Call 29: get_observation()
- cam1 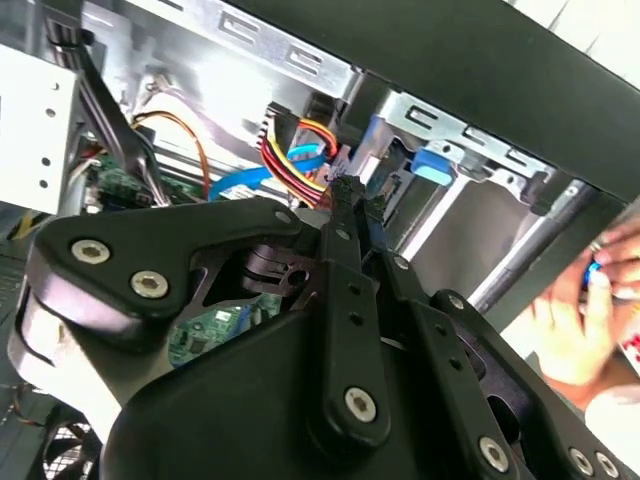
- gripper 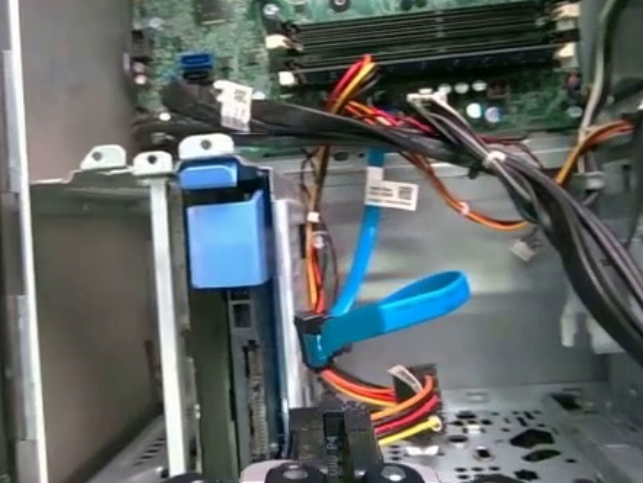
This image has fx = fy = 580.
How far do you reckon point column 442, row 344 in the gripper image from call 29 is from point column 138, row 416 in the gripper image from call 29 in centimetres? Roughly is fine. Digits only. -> 17
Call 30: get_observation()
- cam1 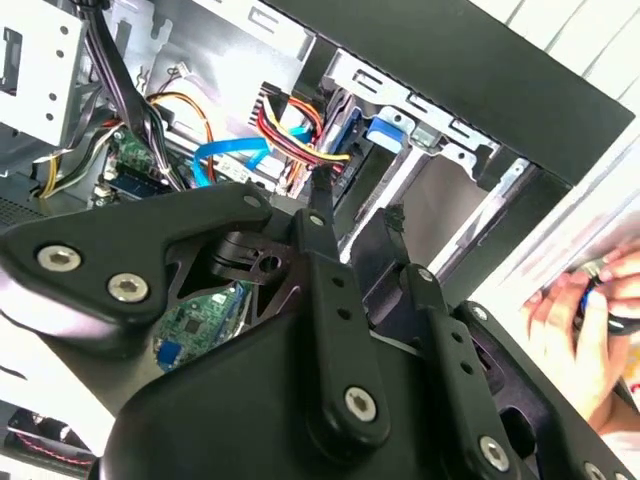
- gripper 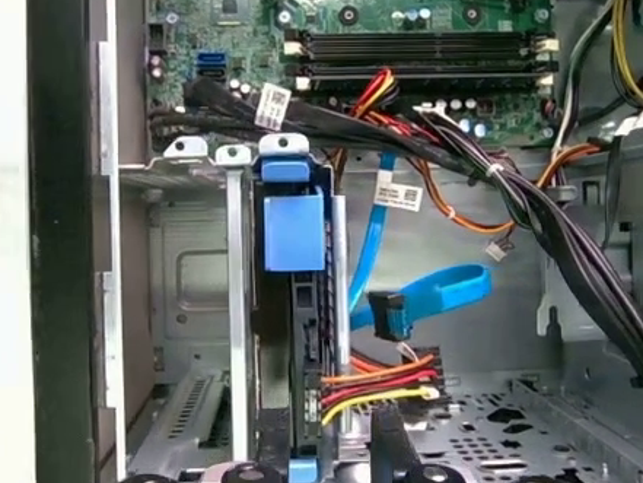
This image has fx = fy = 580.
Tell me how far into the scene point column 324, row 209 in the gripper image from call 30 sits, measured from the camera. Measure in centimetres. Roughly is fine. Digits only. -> 21
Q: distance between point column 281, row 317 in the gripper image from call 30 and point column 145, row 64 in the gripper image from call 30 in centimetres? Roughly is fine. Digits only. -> 19
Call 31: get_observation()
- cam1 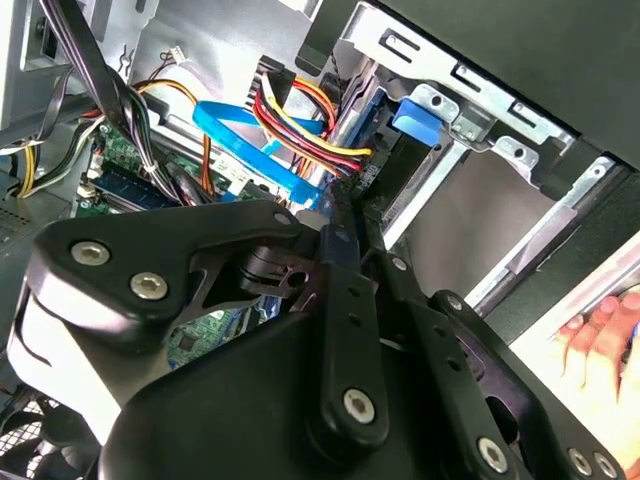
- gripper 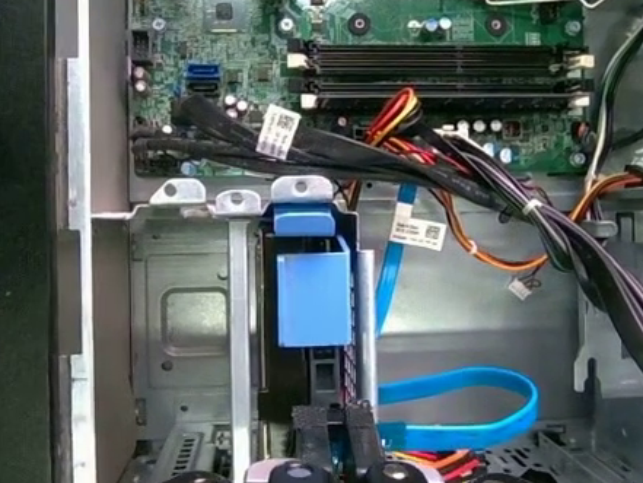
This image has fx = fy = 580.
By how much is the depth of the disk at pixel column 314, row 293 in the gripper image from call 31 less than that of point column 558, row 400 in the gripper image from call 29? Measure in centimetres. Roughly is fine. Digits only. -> 15
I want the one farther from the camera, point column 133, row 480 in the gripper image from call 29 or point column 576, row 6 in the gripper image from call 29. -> point column 576, row 6 in the gripper image from call 29
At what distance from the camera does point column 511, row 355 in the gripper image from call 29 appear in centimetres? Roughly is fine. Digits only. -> 33
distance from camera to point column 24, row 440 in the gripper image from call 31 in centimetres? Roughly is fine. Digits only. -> 14
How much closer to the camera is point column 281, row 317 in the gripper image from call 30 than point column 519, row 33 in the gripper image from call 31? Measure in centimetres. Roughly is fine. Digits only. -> 10
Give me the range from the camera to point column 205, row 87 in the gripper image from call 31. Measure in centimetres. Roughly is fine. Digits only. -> 29
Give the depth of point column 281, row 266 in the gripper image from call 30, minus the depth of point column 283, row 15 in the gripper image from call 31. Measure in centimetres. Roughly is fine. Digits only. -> -10
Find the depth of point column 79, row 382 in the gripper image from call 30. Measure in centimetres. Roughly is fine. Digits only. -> 18
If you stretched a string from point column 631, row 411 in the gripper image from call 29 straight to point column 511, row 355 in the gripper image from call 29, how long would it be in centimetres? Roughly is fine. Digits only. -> 6
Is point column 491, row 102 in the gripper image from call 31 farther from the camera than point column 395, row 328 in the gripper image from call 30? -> Yep.
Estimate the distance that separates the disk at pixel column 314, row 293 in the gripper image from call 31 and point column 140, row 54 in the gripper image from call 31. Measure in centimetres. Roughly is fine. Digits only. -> 18
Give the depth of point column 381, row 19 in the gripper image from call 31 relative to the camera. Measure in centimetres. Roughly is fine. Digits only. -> 30
